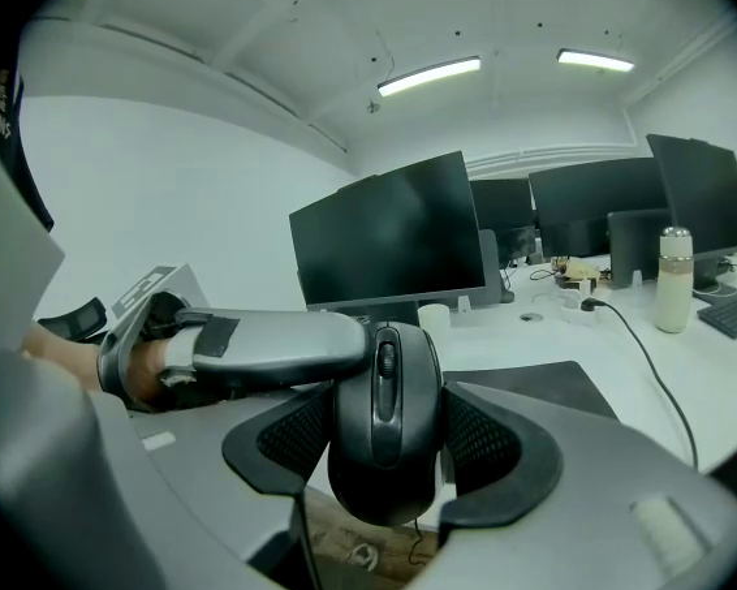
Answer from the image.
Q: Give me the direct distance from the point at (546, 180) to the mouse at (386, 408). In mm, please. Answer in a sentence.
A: That's roughly 973 millimeters.
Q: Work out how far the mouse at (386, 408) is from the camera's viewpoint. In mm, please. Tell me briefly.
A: Maybe 90 millimeters.
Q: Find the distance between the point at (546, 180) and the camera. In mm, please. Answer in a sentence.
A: The point at (546, 180) sits about 533 millimeters away.
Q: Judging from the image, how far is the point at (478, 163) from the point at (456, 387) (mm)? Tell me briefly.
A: Looks like 3344 millimeters.
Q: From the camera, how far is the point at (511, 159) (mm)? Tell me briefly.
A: 2086 millimeters.
